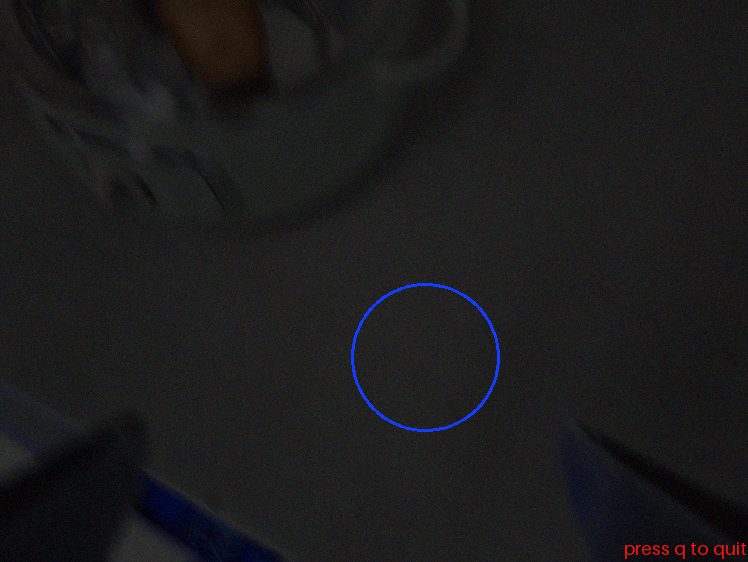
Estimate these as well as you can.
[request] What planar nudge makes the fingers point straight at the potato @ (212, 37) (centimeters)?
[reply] left 8.5 centimetres; up 9.6 centimetres
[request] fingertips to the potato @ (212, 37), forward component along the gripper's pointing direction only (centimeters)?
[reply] 25.4 centimetres
